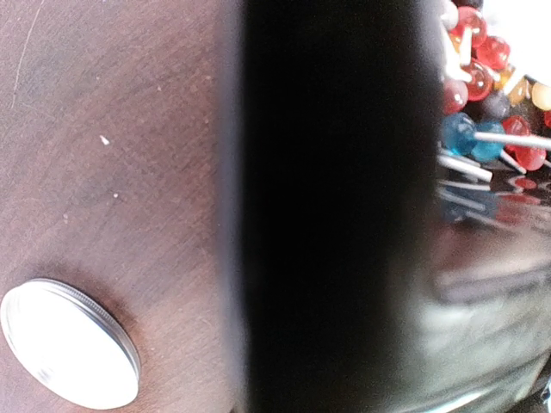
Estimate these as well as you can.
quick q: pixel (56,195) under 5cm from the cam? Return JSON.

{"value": false}

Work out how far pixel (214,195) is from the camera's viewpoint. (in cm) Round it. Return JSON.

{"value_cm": 10}

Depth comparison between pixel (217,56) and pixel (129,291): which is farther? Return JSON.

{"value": "pixel (129,291)"}

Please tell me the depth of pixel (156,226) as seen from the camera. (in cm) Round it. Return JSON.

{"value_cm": 10}

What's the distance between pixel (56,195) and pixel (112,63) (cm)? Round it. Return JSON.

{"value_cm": 6}

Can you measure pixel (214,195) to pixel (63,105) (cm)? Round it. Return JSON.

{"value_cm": 7}

